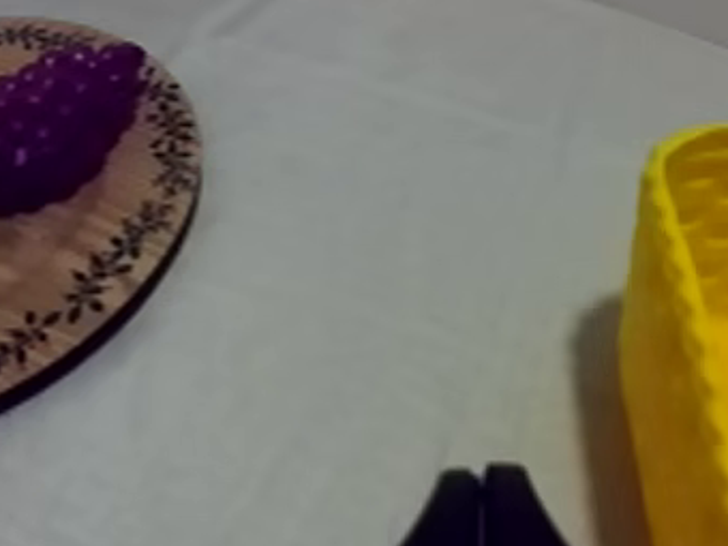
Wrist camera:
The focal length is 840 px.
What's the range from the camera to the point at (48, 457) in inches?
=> 11.5 inches
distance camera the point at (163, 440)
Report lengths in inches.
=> 12.0 inches
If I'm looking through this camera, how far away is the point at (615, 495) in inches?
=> 12.0 inches
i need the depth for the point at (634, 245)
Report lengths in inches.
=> 11.3 inches
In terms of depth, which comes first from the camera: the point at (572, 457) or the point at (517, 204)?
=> the point at (572, 457)
